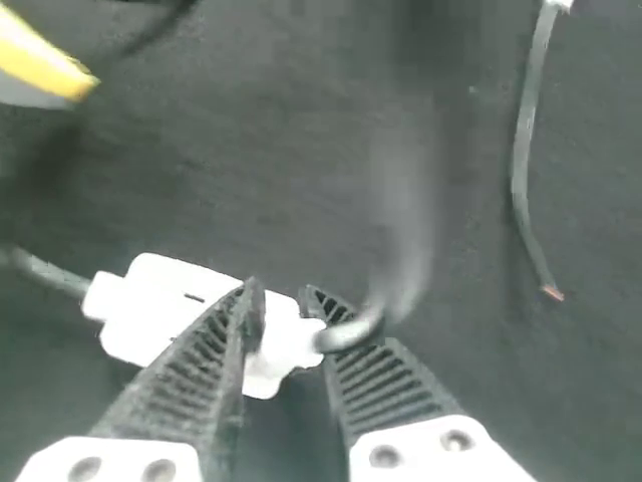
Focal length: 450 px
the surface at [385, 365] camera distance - 3.7 inches
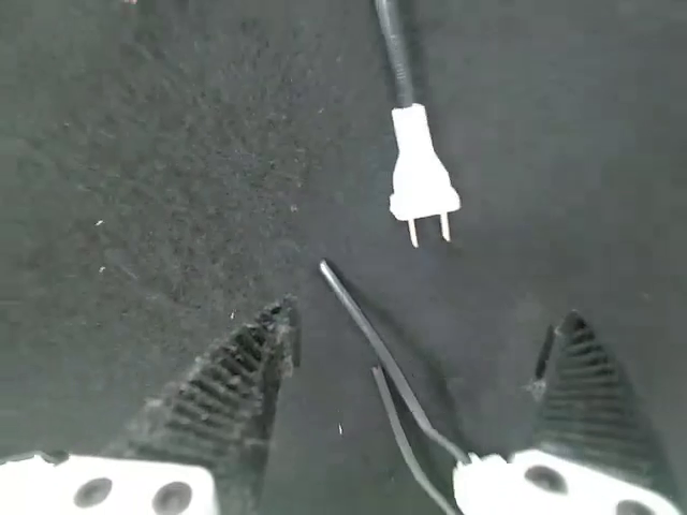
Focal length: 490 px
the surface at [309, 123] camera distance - 7.0 inches
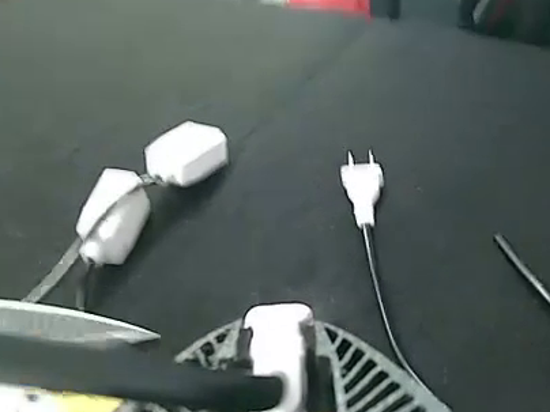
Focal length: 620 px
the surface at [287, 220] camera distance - 14.4 inches
